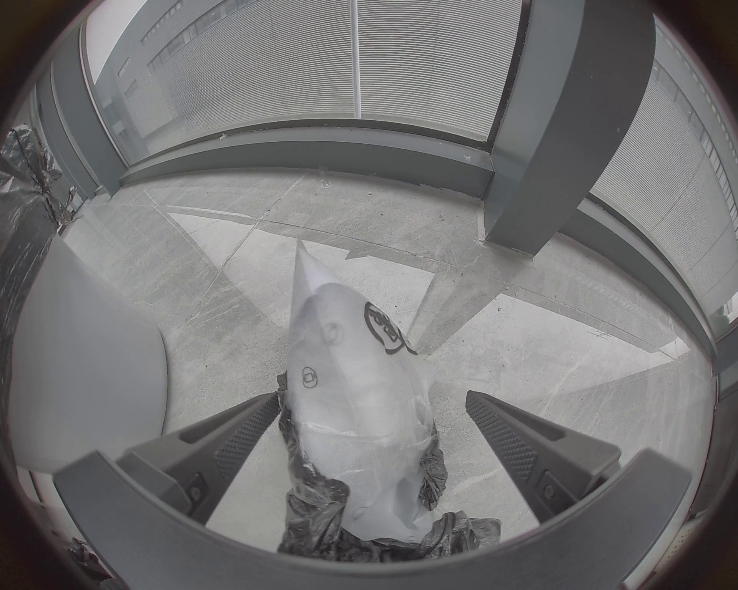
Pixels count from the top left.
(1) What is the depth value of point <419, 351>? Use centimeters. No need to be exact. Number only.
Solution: 17
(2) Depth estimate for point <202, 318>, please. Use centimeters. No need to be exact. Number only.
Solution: 18
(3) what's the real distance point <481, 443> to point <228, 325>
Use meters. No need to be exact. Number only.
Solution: 0.26
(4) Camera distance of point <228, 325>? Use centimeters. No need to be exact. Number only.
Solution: 18
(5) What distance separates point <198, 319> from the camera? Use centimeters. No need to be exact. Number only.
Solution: 18
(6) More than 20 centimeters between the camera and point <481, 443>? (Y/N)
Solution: N
